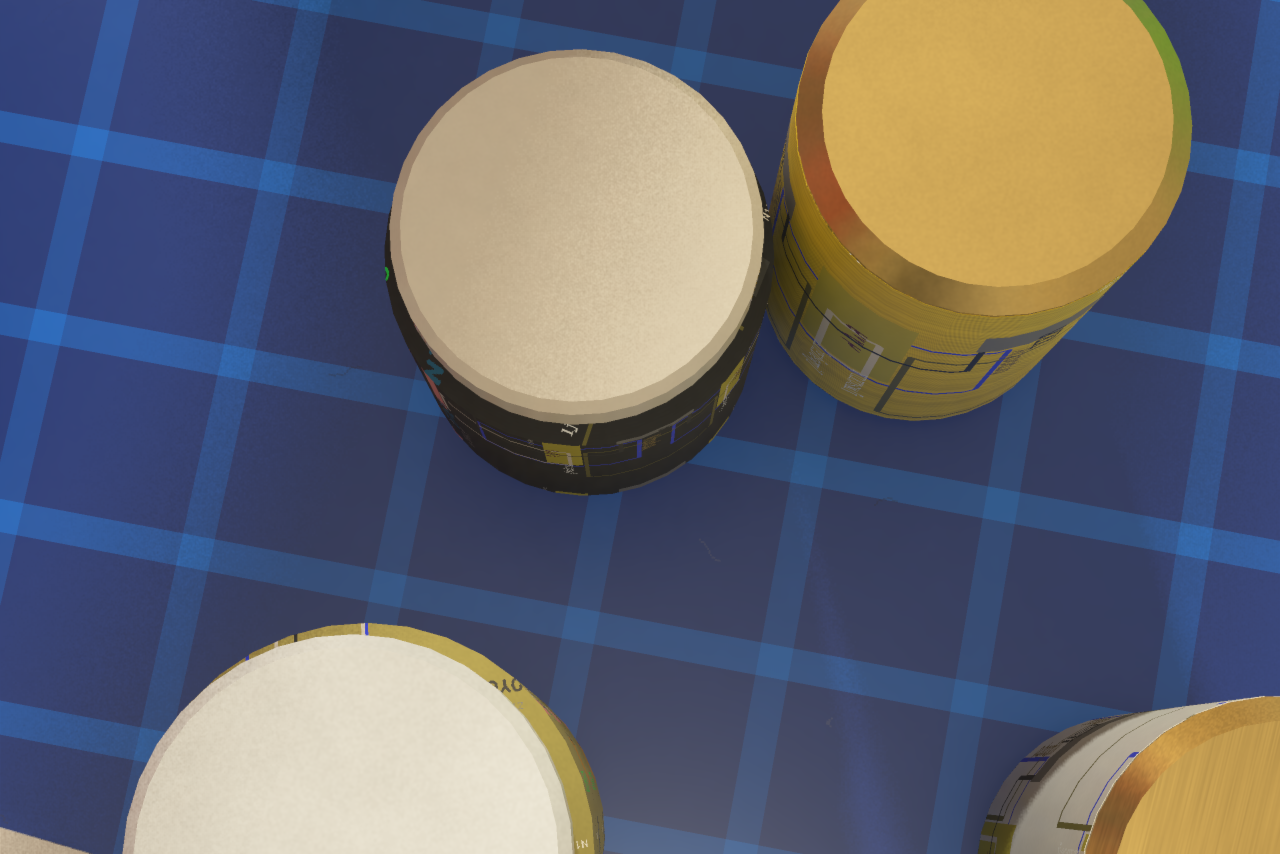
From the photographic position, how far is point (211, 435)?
499mm

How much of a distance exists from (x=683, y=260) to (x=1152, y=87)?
84 millimetres

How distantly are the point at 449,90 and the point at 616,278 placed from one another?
0.409ft

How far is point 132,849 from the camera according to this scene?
13.28 inches

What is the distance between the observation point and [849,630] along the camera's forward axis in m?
0.493

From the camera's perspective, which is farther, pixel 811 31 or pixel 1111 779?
pixel 811 31

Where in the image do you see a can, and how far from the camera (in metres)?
(967, 190), 0.382 metres

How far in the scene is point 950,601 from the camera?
0.494 meters

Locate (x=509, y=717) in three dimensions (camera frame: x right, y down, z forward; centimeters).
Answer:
(-1.9, 4.3, 34.0)

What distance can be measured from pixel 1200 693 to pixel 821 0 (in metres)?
0.171

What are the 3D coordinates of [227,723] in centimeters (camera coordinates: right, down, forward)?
(-6.0, 4.3, 34.0)

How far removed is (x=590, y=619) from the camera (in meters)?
0.493

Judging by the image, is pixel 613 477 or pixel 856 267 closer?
pixel 856 267

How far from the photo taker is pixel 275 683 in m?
0.341

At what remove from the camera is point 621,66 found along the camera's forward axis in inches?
16.03

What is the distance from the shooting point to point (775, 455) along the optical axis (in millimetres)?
498

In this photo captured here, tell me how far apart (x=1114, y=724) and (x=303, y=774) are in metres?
0.167

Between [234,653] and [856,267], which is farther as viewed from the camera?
[234,653]
